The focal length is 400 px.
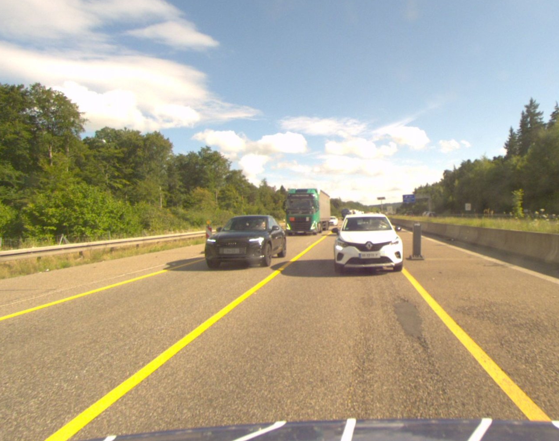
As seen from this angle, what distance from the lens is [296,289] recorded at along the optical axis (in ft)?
30.3

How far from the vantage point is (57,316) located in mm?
7973

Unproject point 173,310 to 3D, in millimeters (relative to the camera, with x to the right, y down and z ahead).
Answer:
(-1832, 1659, 7861)

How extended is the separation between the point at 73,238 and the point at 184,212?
68.4 ft

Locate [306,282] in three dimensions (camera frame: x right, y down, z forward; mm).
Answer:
(795, 1564, 10139)

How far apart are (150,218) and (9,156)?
45454mm

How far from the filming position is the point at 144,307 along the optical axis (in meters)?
8.34

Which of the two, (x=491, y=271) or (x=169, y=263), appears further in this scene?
(x=169, y=263)

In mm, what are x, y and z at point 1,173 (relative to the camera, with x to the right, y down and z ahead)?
(-38607, -6757, 66186)

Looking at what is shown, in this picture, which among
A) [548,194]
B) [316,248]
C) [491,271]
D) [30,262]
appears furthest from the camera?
[548,194]

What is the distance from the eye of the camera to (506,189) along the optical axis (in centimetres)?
6429

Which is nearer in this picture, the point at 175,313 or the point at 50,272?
the point at 175,313

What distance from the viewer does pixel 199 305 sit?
8.14 meters

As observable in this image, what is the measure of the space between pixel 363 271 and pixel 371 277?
3.95 feet

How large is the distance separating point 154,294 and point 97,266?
24.5 feet

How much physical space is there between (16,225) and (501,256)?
31.4m

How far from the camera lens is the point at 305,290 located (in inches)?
350

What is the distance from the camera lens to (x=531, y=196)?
60.0m

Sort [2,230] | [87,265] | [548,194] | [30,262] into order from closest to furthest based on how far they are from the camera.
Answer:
[30,262], [87,265], [2,230], [548,194]

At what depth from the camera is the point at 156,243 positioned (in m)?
22.4

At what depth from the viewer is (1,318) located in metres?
8.05

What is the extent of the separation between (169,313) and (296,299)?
2.32 meters

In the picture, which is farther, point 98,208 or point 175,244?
point 98,208
